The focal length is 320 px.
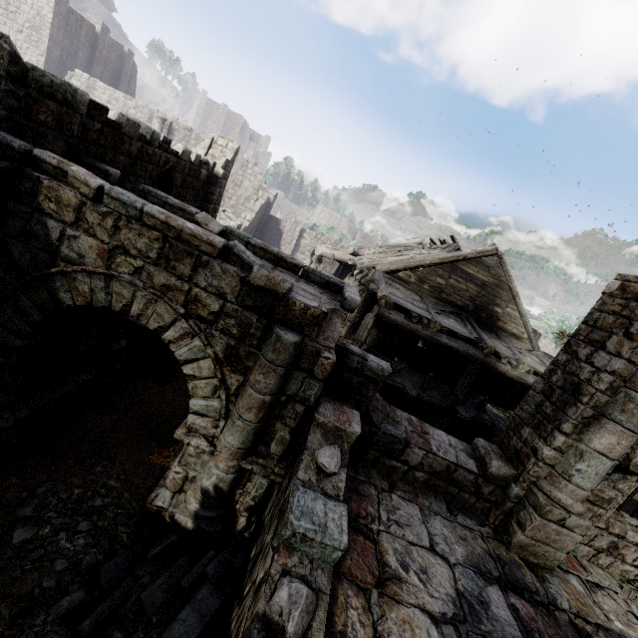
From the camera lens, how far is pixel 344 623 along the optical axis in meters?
3.60

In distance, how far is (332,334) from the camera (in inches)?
194

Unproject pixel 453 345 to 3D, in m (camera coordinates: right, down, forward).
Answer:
(5.00, 0.98, 11.89)

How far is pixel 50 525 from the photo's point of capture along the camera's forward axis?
4.91 m

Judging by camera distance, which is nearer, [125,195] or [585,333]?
[125,195]

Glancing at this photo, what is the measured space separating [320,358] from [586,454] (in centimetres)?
517

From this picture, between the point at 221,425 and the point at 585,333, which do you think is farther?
the point at 585,333

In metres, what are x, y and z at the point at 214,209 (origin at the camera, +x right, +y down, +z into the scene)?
(-4.52, -4.73, 13.83)

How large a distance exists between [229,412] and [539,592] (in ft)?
19.8

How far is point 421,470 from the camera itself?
6.46 metres

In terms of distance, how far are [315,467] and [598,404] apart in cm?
517

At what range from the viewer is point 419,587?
443 centimetres

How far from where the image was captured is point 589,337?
6.20 m

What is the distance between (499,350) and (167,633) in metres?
12.8

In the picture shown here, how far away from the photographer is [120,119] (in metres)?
6.45

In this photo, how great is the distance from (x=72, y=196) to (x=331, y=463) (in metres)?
5.08

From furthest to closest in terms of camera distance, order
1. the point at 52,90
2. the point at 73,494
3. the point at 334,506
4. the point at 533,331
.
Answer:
the point at 533,331 → the point at 73,494 → the point at 52,90 → the point at 334,506

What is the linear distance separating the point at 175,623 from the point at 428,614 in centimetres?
328

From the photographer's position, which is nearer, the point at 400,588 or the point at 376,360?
the point at 400,588

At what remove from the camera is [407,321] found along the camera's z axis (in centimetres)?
1165

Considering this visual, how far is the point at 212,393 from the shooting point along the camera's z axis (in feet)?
16.3

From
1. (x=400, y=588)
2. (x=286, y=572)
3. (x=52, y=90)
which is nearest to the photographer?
(x=286, y=572)

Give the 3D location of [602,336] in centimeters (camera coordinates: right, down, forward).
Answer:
(530, 33, 596)
